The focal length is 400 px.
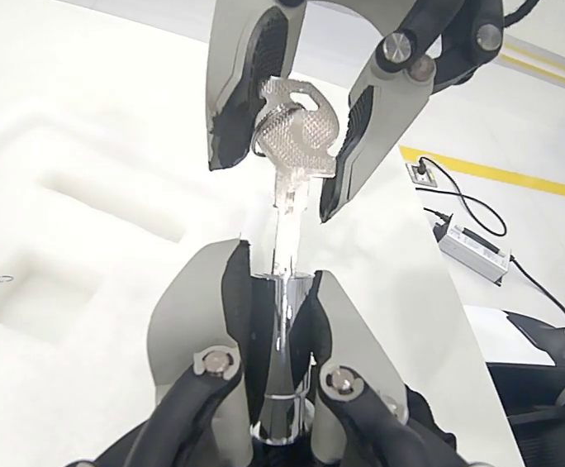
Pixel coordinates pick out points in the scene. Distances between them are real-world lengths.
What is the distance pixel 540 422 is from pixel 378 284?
50.6cm

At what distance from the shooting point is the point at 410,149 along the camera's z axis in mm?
1880

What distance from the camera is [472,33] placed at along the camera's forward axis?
120 mm

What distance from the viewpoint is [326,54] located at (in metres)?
2.276

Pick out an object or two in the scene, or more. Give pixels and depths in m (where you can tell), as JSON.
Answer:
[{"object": "small wire ring", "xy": [2, 278]}, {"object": "floor socket", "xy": [419, 170]}, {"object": "grey power brick", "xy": [477, 245], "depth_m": 1.388}]

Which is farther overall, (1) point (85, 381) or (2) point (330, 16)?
(2) point (330, 16)

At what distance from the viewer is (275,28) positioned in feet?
0.347

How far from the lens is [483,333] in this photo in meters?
0.674

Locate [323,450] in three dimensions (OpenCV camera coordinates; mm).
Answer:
(9, 48, 83)

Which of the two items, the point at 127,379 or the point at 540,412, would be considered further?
the point at 540,412

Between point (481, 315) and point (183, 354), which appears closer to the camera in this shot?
point (183, 354)

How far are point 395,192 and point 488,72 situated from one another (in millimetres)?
2958

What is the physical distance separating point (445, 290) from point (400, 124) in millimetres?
300

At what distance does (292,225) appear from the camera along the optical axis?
0.115 meters

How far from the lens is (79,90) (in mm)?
391

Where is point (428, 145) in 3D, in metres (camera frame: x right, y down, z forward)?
(0.705, -0.425, 1.960)

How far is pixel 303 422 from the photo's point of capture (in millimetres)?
105

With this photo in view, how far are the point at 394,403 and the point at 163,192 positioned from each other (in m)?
0.247
